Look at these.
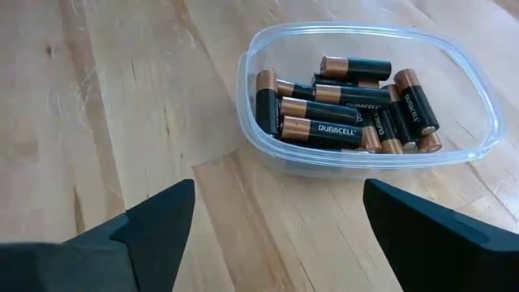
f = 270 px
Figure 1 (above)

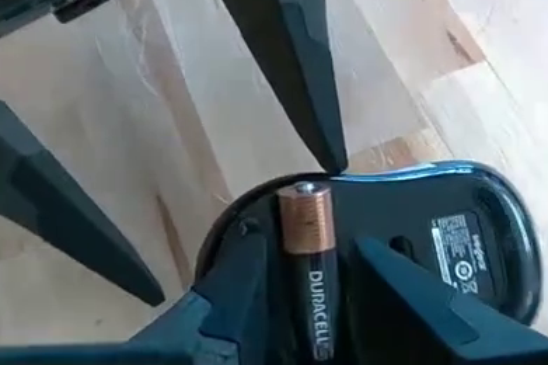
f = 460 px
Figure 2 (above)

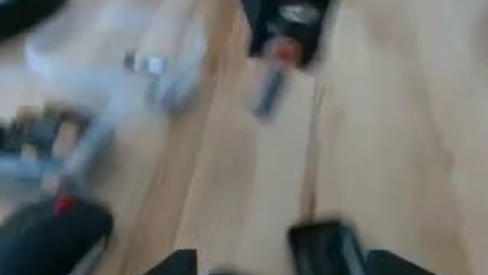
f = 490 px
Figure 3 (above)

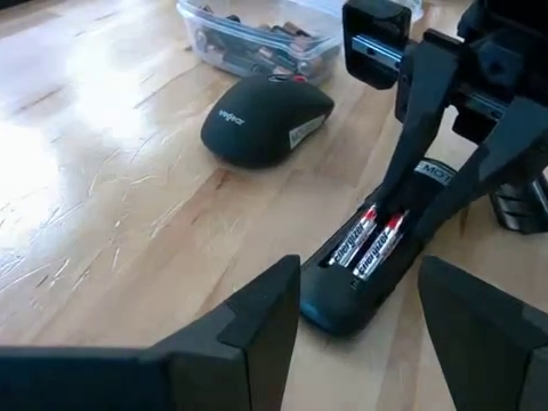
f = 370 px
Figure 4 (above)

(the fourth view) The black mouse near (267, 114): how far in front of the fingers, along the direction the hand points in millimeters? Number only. 145
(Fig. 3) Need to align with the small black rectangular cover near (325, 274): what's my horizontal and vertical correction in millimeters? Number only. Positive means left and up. -40, -84
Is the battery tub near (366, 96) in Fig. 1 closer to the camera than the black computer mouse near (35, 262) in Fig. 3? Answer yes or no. Yes.
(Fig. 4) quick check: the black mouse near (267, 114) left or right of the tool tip left
